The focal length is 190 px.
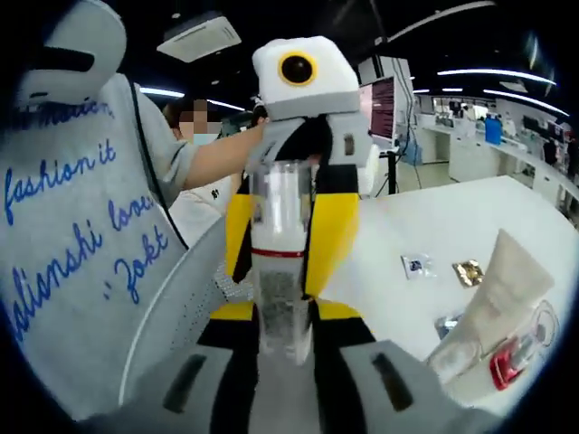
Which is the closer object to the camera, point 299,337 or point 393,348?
point 393,348

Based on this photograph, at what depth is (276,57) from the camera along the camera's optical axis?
10.0 cm

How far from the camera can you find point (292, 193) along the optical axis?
8.2 cm

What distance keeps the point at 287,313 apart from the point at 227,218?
0.201 feet

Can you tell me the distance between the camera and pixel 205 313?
155 millimetres

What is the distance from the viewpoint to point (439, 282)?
22.4 centimetres

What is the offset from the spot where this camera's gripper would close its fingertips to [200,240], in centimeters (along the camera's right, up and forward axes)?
(-10.1, 3.0, 5.2)

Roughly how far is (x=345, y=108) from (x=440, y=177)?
3.068 m

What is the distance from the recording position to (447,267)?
241 millimetres

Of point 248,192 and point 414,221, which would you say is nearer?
point 248,192

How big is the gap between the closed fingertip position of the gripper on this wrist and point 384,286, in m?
0.202

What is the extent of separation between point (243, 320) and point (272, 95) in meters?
0.152

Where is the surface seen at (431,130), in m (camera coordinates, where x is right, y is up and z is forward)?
(2.533, 1.510, 2.398)

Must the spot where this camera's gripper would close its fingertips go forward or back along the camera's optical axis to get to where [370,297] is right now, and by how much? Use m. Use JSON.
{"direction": "forward", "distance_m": 0.121}

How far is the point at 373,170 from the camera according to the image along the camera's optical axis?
0.100 meters

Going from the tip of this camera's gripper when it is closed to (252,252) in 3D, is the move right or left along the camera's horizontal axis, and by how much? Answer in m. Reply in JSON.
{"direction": "left", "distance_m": 0.028}

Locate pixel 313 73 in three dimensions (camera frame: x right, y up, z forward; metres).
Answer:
(0.017, 0.097, 0.102)

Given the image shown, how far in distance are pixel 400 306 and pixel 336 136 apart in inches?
9.75

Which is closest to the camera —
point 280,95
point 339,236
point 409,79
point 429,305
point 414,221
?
point 339,236

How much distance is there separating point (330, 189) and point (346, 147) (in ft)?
0.126

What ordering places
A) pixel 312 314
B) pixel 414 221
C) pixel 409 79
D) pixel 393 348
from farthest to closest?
pixel 409 79 > pixel 414 221 > pixel 312 314 > pixel 393 348

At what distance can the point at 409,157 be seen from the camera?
278.0cm

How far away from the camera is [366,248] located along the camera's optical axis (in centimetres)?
35.0

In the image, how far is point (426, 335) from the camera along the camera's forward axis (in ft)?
0.525

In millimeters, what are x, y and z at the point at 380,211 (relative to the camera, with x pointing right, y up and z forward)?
(242, 13, 456)

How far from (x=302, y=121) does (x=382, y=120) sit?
531mm

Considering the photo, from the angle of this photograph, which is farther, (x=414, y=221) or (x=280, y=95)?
(x=414, y=221)
